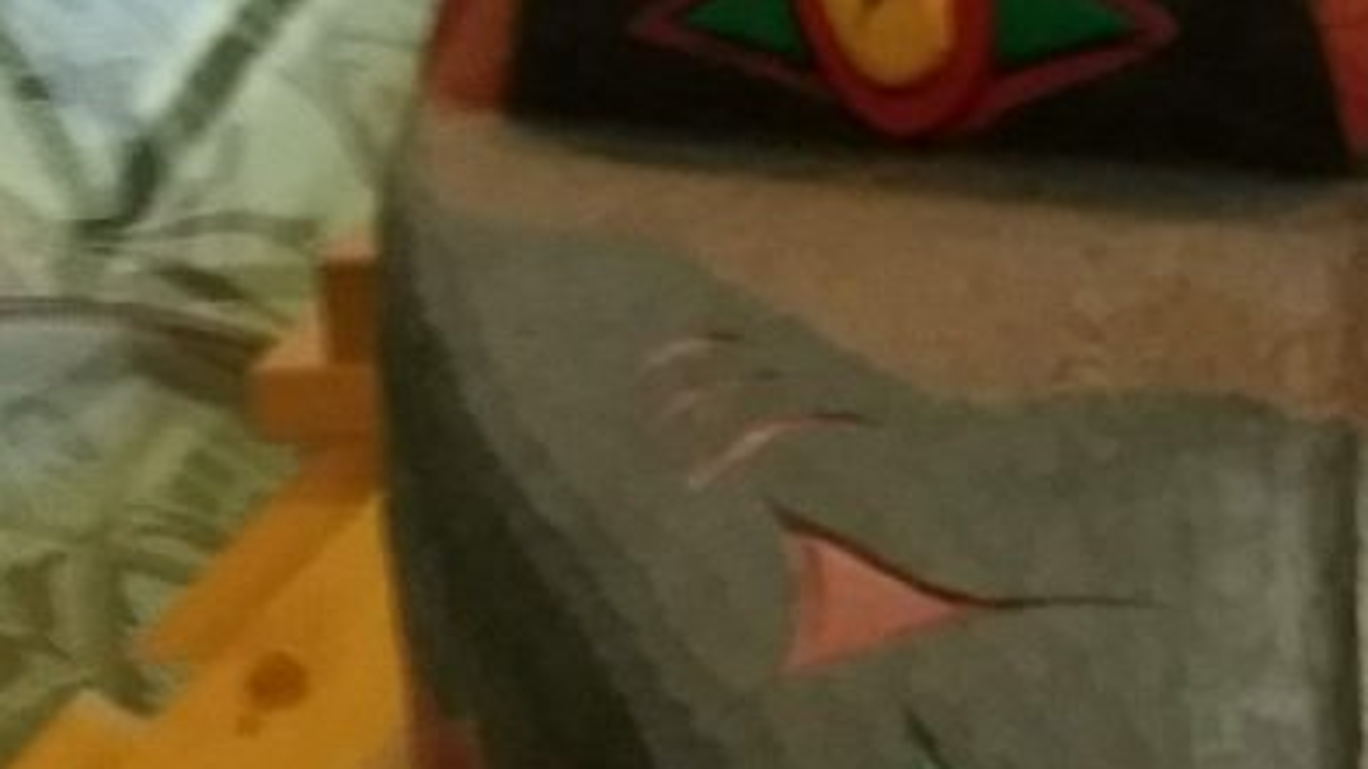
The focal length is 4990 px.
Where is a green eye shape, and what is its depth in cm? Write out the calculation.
Pixel: (906, 1)
Endpoints: (656, 1), (1167, 22)
Size in the image = √((1167 - 656)² + (22 - 1)²) = 511 px
Actual size ≈ 16.7 cm
Depth = focal length · actual size / size in the image = 4990 · 16.7 / 511 = 163.1 cm
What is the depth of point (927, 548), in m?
1.416
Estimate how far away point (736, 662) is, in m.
1.422
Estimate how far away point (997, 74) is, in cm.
160.8
